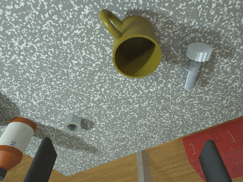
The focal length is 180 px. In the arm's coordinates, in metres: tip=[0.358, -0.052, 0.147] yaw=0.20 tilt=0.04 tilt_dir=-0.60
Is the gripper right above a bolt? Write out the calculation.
Bolt: pixel (197, 56)
Going straight down, the gripper lands at: (123, 27)
Error right in the picture ≈ 0.116 m
Error up in the picture ≈ -0.034 m
Picture right, in the arm's axes = (cos(yaw), sin(yaw)) = (cos(0.20), sin(0.20)) = (0.980, 0.199)
Picture up, in the arm's axes = (-sin(yaw), cos(yaw)) = (-0.199, 0.980)
Move = error right × picture right + error up × picture up = 0.116 × (0.980, 0.199) + (-0.034) × (-0.199, 0.980) = (0.120, -0.010) m
Target = tip + move = (0.358, -0.052) + (0.120, -0.010) = (0.478, -0.062) m
Length of the move = √(0.120² + (-0.010)²) = 0.120 m
Lined up (within 0.02 m)? 0.120 ≥ 0.02, so no
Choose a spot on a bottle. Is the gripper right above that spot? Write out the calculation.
Bottle: pixel (14, 143)
Going straight down, the gripper lands at: (123, 27)
Error right in the picture ≈ -0.230 m
Error up in the picture ≈ -0.218 m
Picture right, in the arm's axes = (cos(yaw), sin(yaw)) = (cos(0.20), sin(0.20)) = (0.980, 0.199)
Picture up, in the arm's axes = (-sin(yaw), cos(yaw)) = (-0.199, 0.980)
Move = error right × picture right + error up × picture up = -0.230 × (0.980, 0.199) + (-0.218) × (-0.199, 0.980) = (-0.182, -0.259) m
Target = tip + move = (0.358, -0.052) + (-0.182, -0.259) = (0.176, -0.311) m
Length of the move = √((-0.182)² + (-0.259)²) = 0.317 m
Lined up (within 0.02 m)? 0.317 ≥ 0.02, so no
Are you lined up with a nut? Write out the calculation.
Nut: pixel (73, 121)
Going straight down, the gripper lands at: (123, 27)
Error right in the picture ≈ -0.115 m
Error up in the picture ≈ -0.206 m
Picture right, in the arm's axes = (cos(yaw), sin(yaw)) = (cos(0.20), sin(0.20)) = (0.980, 0.199)
Picture up, in the arm's axes = (-sin(yaw), cos(yaw)) = (-0.199, 0.980)
Move = error right × picture right + error up × picture up = -0.115 × (0.980, 0.199) + (-0.206) × (-0.199, 0.980) = (-0.072, -0.225) m
Target = tip + move = (0.358, -0.052) + (-0.072, -0.225) = (0.286, -0.277) m
Length of the move = √((-0.072)² + (-0.225)²) = 0.236 m
Lined up (within 0.02 m)? 0.236 ≥ 0.02, so no
